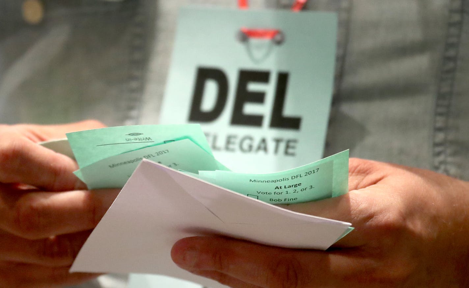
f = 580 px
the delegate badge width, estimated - 12.6 cm
